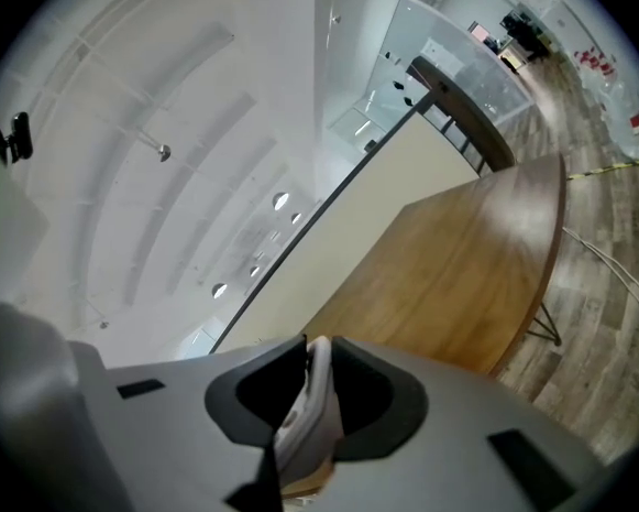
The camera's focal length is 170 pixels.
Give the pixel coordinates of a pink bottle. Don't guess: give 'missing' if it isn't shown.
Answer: missing
